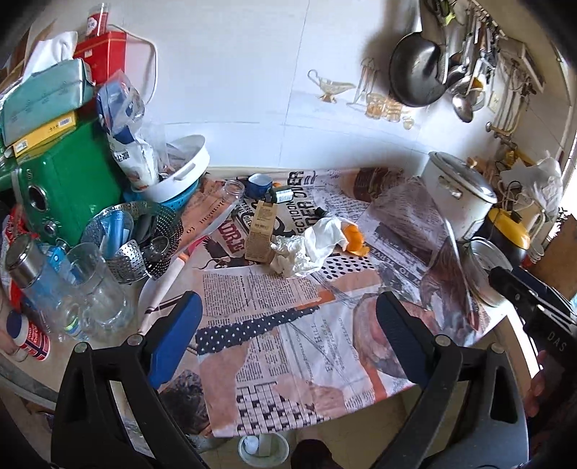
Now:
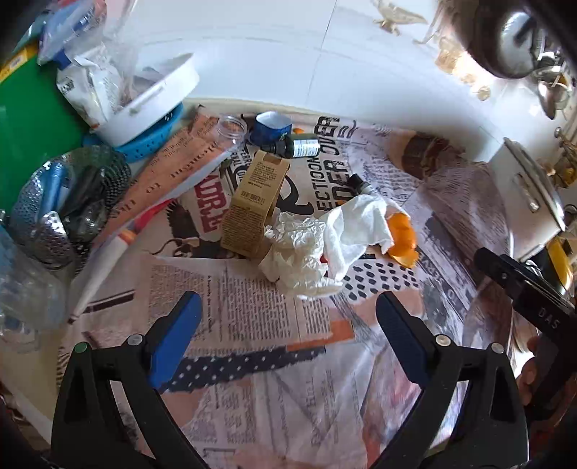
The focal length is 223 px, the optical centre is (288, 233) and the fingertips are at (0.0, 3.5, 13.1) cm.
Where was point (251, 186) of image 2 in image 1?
[259, 220]
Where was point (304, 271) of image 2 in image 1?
[297, 261]
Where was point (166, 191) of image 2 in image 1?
[200, 231]
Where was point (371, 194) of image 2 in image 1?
[329, 216]
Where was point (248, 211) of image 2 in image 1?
[260, 234]
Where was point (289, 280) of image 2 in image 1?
[289, 269]
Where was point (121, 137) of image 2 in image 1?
[165, 196]
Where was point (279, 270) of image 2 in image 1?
[282, 264]
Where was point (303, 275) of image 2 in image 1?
[296, 262]
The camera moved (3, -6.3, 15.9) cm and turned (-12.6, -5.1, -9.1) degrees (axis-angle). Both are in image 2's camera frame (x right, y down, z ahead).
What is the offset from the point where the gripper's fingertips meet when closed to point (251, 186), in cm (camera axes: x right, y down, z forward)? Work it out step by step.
Same point in image 1: (259, 220)
Lens distortion: small
With the camera's turn undone = (259, 220) rotated by (12.6, 5.1, 9.1) degrees = (285, 167)
Parallax in x = 285 - 251 = 34 px
Pixels from centre = 285 - 288 = -3 px
Depth = (focal length * move right - pixels from centre * move ahead) / parallax = (223 * 3 - (-3) * 15.9) / 34 = (669 - (-47.7)) / 34 = 716.7 / 34 = 21.1 cm
Right of the camera = (x - centre x) * depth / focal length = (251 - 288) * 21.1 / 223 = -3.5 cm
Down from the camera = (y - centre y) * depth / focal length = (186 - 233) * 21.1 / 223 = -4.4 cm
From the fingertips = (right, down, depth) - fingertips = (-3.5, -4.4, 21.1) - (0.0, 3.5, 13.1) = (-3.5, -7.9, 8.0) cm
Between the fingers? no
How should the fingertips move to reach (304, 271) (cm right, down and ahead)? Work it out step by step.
Same point in image 1: (297, 261)
Lens distortion: small
With the camera's turn undone = (297, 261) rotated by (12.6, 5.1, 9.1) degrees = (316, 215)
Parallax in y = 215 - 271 = -56 px
Pixels from centre = 215 - 233 = -18 px
Depth = (focal length * move down - pixels from centre * move ahead) / parallax = (223 * (-6.3) - (-18) * 15.9) / (-56) = (-1404.9 - (-286.2)) / (-56) = -1118.7 / (-56) = 20.0 cm
Right of the camera = (x - centre x) * depth / focal length = (304 - 288) * 20.0 / 223 = 1.4 cm
Down from the camera = (y - centre y) * depth / focal length = (271 - 233) * 20.0 / 223 = 3.4 cm
From the fingertips = (right, down, depth) - fingertips = (1.4, 3.4, 20.0) - (0.0, 3.5, 13.1) = (1.4, -0.1, 6.9) cm
Between the fingers? no
